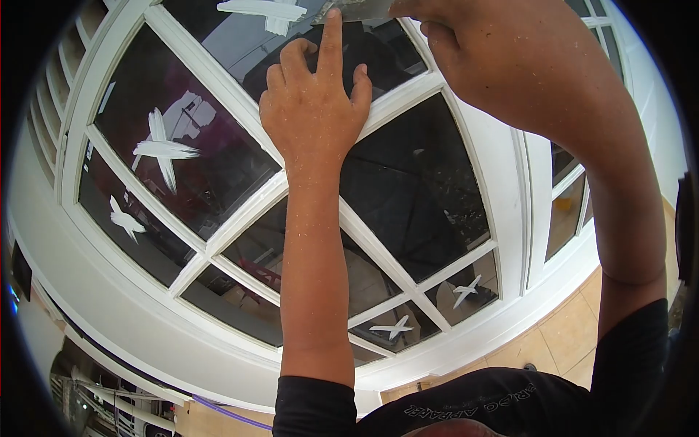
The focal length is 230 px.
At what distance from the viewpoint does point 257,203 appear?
271 millimetres

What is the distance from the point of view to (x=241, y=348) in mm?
508

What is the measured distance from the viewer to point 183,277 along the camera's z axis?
0.326 meters

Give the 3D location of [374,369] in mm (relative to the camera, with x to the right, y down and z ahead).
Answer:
(88, 531, 723)

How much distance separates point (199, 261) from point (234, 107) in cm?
25.2

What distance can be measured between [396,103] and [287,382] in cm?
35.1

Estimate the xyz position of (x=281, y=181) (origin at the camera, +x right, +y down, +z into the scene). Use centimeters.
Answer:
(-8.3, -5.6, 26.0)

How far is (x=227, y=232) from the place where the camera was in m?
0.290

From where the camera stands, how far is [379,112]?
0.735 feet

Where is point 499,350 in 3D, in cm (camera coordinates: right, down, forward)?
(88.9, 73.6, 97.6)

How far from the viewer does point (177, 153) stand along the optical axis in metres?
0.215

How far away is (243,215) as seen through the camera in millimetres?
278

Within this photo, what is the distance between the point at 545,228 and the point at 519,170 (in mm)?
248

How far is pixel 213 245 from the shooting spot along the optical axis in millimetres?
300

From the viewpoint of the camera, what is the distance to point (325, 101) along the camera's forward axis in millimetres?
175
